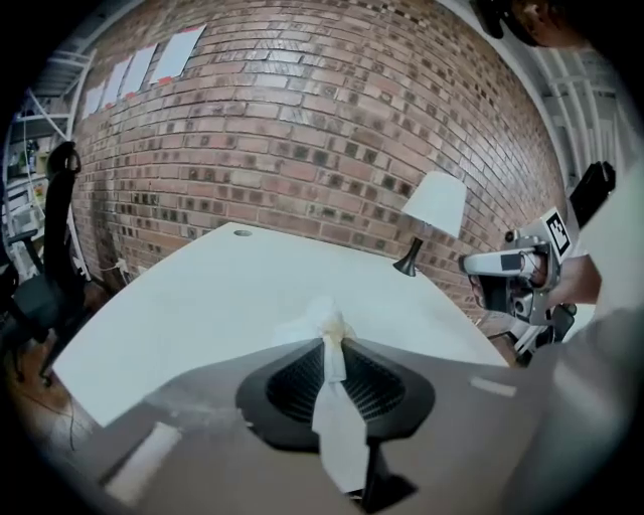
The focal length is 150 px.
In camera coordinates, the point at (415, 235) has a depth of 60.9 cm.
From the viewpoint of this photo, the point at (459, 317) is 34.3 cm away.
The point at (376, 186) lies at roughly 50.9 cm from the camera.
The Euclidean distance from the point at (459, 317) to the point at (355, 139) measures 65.2 cm.
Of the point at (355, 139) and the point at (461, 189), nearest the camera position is the point at (461, 189).
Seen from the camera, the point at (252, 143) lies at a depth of 40.4 cm.
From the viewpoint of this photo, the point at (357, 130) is 41.5 cm away.
